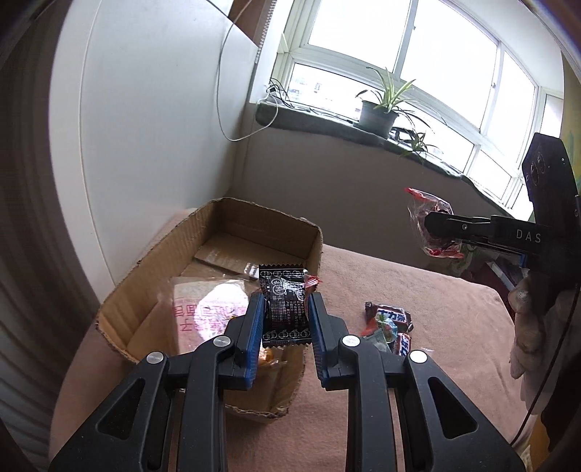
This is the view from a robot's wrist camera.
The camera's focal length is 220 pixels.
Input: Say the depth of the spot at (x=138, y=213). Measure in centimetres. Leave out the unit.
Output: 26.3
Input: Check if the spot at (x=419, y=226) is closer to camera than the spot at (x=187, y=243).
Output: Yes
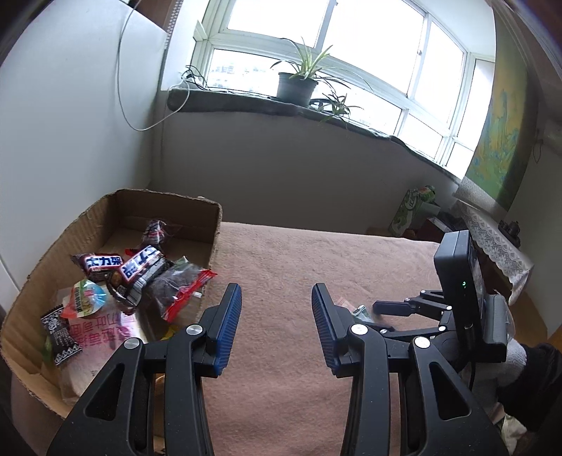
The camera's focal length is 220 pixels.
Input: Say the depth of the spot at (x=406, y=78). Measure in centimetres. Leave out the unit.
Output: 122.4
Input: Check if the spot at (x=393, y=223) is closer to camera than the spot at (x=106, y=344).
Output: No
